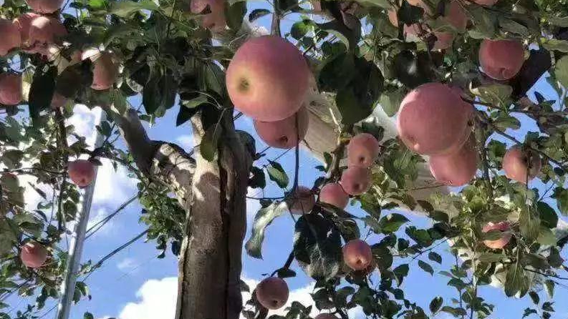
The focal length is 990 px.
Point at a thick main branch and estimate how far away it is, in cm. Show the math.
Location: (157, 156)
Edge pixels: (117, 118), (190, 189)
Span in the image = √((190 − 117)² + (189 − 118)²) = 102 px
Actual span ≈ 20.1 cm
Depth = focal length × actual span / span in the image = 990 × 20.1 / 102 = 195.1 cm
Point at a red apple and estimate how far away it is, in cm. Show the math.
Location: (268, 79)
Edge pixels: (266, 121), (270, 35)
Span in the image = √((270 − 266)² + (121 − 35)²) = 86 px
Actual span ≈ 9.4 cm
Depth = focal length × actual span / span in the image = 990 × 9.4 / 86 = 108.2 cm
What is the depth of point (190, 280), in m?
1.673
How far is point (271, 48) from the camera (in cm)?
108.7
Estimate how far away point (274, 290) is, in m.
1.928
